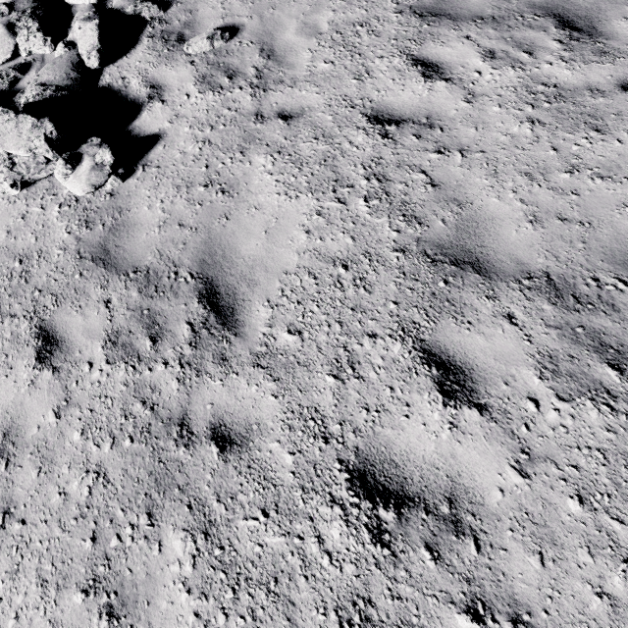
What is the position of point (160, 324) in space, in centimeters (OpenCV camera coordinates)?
(-164, 11, 335)

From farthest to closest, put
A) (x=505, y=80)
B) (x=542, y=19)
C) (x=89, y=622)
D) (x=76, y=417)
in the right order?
(x=542, y=19) > (x=505, y=80) > (x=76, y=417) > (x=89, y=622)

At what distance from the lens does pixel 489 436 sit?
2.39 metres

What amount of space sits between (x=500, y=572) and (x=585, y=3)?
6.77 meters

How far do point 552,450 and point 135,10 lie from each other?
28.6 ft

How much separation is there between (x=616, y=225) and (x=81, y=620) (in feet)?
18.5

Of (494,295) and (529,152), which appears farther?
(529,152)

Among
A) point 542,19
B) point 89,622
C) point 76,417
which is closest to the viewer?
point 89,622

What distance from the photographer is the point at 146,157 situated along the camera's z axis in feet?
14.6

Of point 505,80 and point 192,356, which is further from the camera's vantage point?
point 505,80

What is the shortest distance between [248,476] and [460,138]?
13.9ft

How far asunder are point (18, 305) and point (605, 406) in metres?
5.92

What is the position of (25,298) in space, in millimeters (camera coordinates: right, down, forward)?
(-3455, -182, 3754)

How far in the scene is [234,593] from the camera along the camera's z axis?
2316 mm

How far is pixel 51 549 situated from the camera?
2.65 meters

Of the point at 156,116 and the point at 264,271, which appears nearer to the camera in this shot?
the point at 264,271

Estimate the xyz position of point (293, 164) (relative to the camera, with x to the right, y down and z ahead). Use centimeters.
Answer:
(-25, -188, 395)

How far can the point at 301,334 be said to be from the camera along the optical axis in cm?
302

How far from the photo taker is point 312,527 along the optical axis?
2379 millimetres

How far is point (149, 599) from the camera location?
241 cm

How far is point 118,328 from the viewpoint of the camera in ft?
11.2

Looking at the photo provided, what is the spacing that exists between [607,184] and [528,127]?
3.59ft

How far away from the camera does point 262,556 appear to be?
7.78ft
